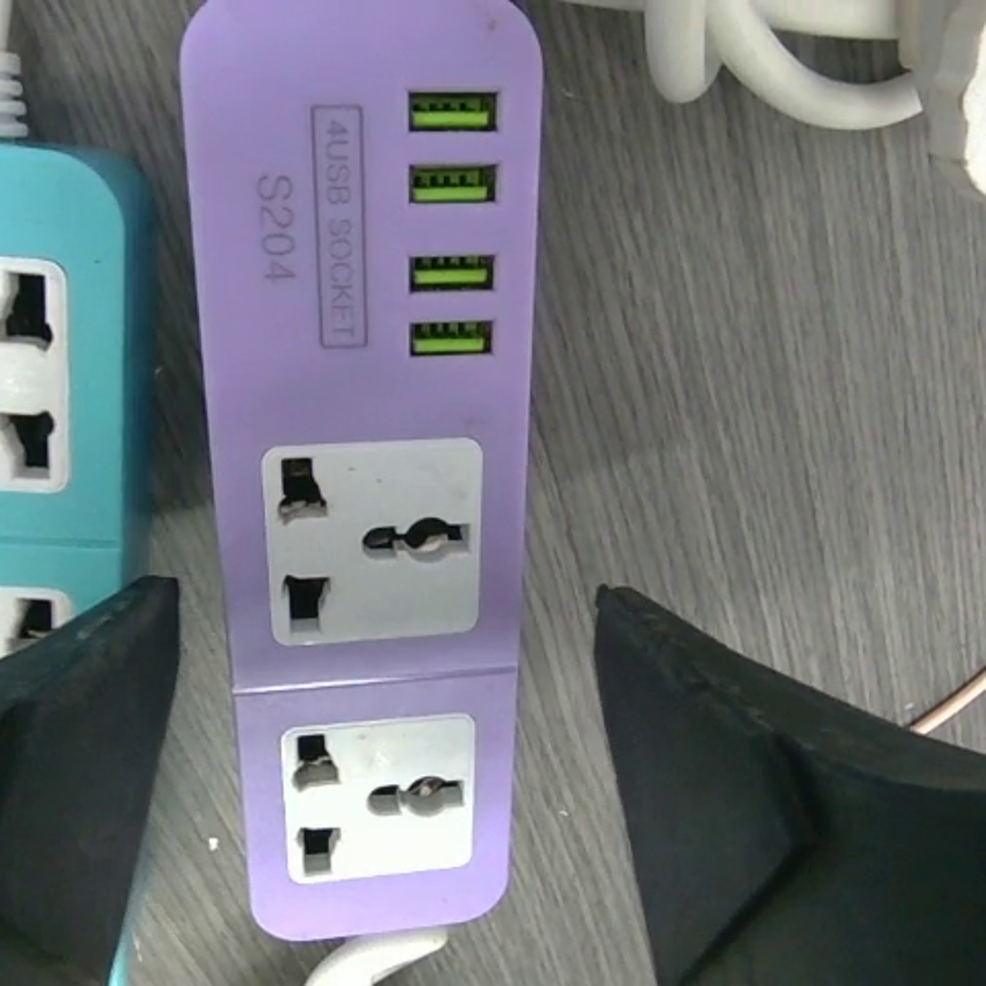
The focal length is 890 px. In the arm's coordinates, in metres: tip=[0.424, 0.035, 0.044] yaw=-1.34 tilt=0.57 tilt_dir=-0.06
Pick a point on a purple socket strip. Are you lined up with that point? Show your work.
Purple socket strip: at (305, 70)
Where the gripper would land: (383, 604)
Error right in the picture ≈ -0.011 m
Error up in the picture ≈ 0.081 m
Picture right, in the arm's axes = (cos(yaw), sin(yaw)) = (cos(-1.34), sin(-1.34)) = (0.229, -0.973)
Picture up, in the arm's axes = (-sin(yaw), cos(yaw)) = (0.973, 0.229)
Move = error right × picture right + error up × picture up = -0.011 × (0.229, -0.973) + 0.081 × (0.973, 0.229) = (0.076, 0.029) m
Goal = tip + move = (0.424, 0.035) + (0.076, 0.029) = (0.500, 0.064) m
Length of the move = √(0.076² + 0.029²) = 0.081 m
Lined up (within 0.02 m)? 0.081 ≥ 0.02, so no
